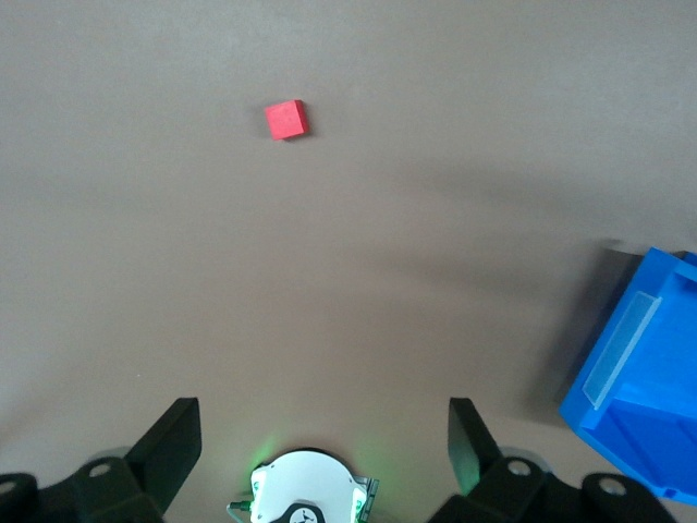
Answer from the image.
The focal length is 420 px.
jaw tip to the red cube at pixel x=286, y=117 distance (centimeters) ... 36.3
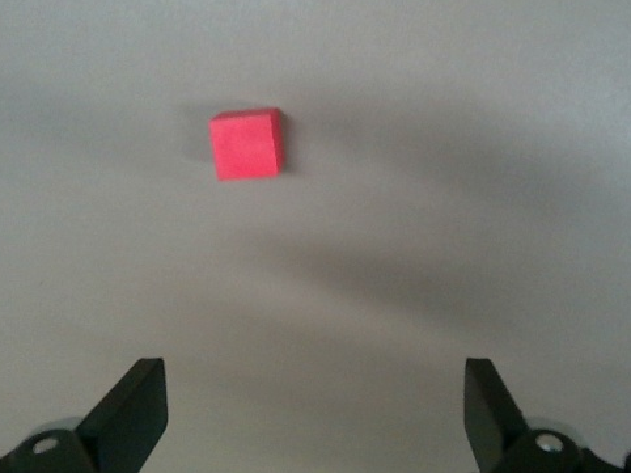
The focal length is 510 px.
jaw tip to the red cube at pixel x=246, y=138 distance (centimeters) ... 15.7
